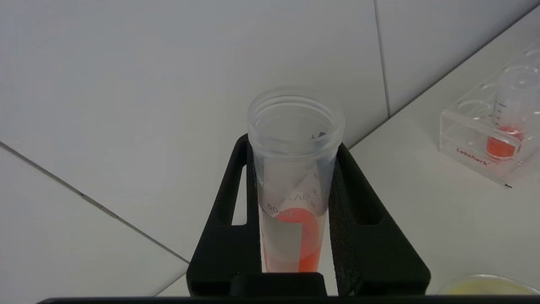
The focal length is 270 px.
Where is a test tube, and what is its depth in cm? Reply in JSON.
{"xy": [516, 100], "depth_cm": 25.6}
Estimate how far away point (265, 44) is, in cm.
29.1
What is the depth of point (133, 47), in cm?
23.6
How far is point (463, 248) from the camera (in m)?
0.295
